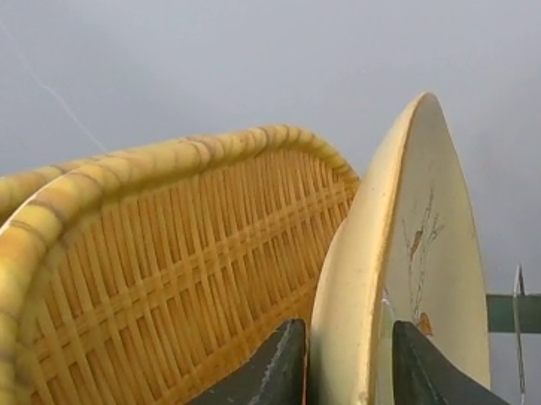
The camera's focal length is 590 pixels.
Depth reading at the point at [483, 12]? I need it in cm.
around 33.5 centimetres

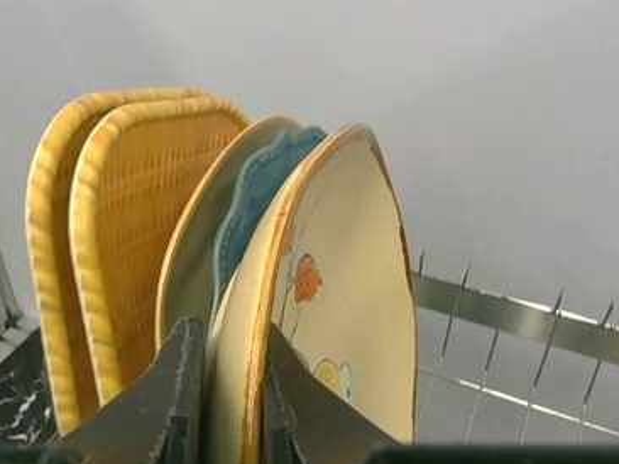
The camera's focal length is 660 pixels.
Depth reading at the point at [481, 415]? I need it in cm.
around 71.5 centimetres

